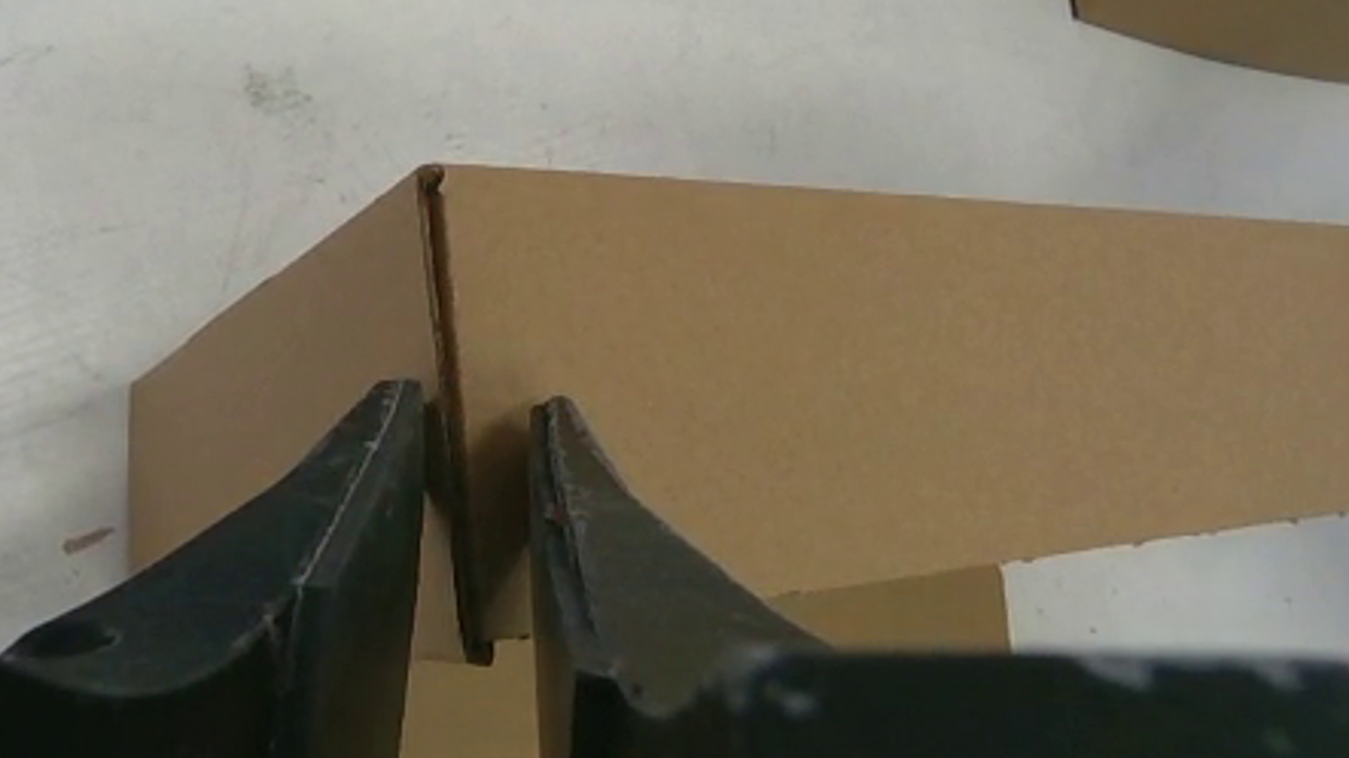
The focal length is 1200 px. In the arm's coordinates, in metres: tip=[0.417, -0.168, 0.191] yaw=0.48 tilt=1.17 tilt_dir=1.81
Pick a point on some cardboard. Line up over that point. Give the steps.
Cardboard: pixel (860, 388)
Going straight down, the gripper lands at: (471, 419)
Gap right in the picture ≈ 0.058 m
Gap up in the picture ≈ 0.008 m
Picture right, in the arm's axes = (cos(yaw), sin(yaw)) = (cos(0.48), sin(0.48)) = (0.887, 0.462)
Picture up, in the arm's axes = (-sin(yaw), cos(yaw)) = (-0.462, 0.887)
Move = gap right × picture right + gap up × picture up = 0.058 × (0.887, 0.462) + 0.008 × (-0.462, 0.887) = (0.048, 0.034) m
Goal = tip + move = (0.417, -0.168) + (0.048, 0.034) = (0.465, -0.134) m
Length of the move = √(0.048² + 0.034²) = 0.059 m
Lined up to begin with (within 0.02 m)? 0.059 ≥ 0.02, so no
